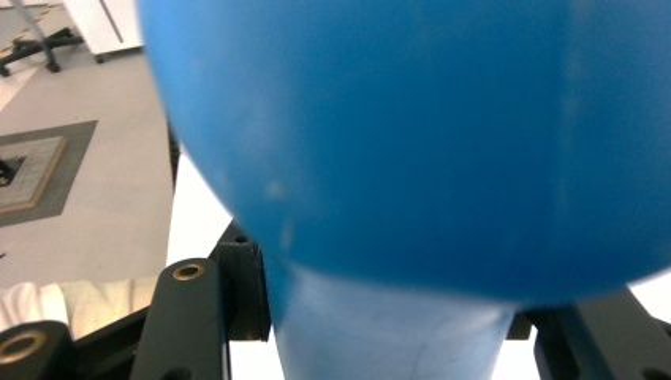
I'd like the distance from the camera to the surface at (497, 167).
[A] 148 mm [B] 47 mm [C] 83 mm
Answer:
[B]
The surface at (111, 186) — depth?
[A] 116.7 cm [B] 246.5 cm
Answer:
[A]
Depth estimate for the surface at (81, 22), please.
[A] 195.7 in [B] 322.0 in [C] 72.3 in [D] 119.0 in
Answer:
[C]
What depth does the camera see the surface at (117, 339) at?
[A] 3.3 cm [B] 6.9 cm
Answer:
[B]
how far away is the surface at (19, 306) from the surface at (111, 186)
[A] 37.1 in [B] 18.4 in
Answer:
[A]
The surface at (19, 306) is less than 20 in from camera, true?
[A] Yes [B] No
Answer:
[A]
